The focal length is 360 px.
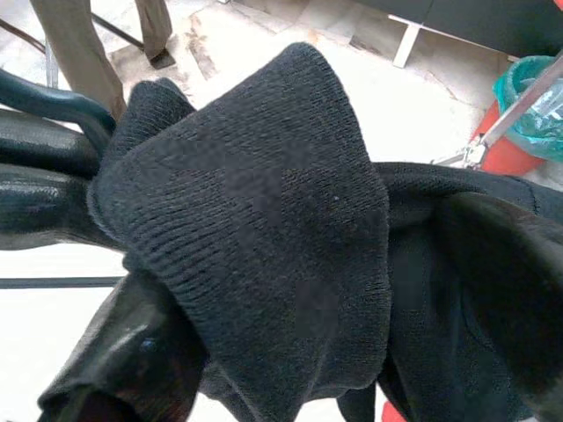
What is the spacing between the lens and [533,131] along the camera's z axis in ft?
2.730

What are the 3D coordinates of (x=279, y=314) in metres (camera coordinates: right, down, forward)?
(-0.001, 0.021, 0.071)

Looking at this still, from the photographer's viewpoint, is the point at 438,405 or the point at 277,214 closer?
the point at 277,214

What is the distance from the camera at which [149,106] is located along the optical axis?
78 mm

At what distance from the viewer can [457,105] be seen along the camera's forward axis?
105.5 cm

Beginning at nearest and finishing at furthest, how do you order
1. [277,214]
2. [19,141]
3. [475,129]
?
[277,214], [19,141], [475,129]

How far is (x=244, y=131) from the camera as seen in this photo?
6.3 cm

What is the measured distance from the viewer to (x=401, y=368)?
0.366ft

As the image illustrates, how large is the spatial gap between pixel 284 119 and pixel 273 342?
4.6 centimetres

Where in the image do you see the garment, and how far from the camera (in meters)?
[263,220], 0.063 meters

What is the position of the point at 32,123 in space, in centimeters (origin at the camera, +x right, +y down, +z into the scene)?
(-6.0, -2.0, 8.5)

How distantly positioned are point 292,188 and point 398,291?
56 mm

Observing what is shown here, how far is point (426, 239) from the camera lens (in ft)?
0.337

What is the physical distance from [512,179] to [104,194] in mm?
127

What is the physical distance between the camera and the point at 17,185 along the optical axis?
0.081 m

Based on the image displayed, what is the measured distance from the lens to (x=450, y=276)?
98 mm

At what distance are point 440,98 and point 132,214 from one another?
1.165 metres

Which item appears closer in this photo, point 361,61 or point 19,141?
point 19,141
